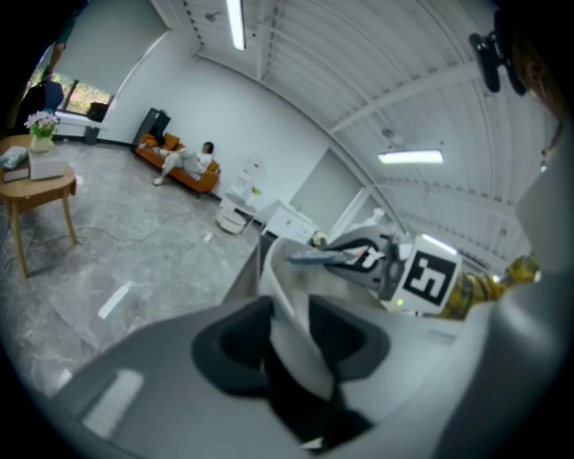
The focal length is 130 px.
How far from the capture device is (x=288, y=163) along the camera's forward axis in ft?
8.899

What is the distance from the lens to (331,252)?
0.701 ft

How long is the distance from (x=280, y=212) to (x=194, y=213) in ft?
4.822

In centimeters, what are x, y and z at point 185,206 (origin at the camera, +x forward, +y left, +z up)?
(161.8, 143.6, 30.2)

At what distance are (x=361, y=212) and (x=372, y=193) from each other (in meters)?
0.620

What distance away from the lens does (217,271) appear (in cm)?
112.4

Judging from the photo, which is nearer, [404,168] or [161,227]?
[161,227]

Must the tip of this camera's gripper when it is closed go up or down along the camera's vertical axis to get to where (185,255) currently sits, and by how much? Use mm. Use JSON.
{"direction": "down", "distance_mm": 184}

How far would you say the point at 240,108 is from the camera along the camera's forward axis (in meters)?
2.093

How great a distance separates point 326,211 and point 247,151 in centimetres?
229.3

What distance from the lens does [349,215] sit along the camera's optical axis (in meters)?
3.507

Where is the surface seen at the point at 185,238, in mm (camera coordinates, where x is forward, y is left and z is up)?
(1167, 1030, -108)

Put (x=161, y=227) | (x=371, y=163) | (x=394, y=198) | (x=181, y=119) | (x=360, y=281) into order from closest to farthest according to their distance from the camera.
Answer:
1. (x=360, y=281)
2. (x=161, y=227)
3. (x=181, y=119)
4. (x=371, y=163)
5. (x=394, y=198)

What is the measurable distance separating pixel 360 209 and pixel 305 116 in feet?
8.969

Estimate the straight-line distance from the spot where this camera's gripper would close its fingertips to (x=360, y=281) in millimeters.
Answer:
130

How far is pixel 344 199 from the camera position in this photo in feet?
11.021

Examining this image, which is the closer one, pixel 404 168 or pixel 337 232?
pixel 404 168

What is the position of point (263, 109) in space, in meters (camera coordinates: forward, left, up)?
(2.203, 0.497, 2.410)

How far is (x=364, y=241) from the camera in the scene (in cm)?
19.8

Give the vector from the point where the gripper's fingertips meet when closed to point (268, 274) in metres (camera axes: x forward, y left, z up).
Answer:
(0.015, 0.026, 0.009)

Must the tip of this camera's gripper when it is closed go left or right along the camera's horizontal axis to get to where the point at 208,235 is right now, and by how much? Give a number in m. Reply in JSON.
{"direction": "left", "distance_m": 0.954}

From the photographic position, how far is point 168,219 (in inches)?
47.05

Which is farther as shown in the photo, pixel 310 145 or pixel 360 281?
pixel 310 145

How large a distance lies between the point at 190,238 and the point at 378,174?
161.86 inches

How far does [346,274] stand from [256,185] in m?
2.797

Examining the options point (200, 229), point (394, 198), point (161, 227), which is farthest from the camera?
point (394, 198)

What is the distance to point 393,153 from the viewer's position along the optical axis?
5.582 feet
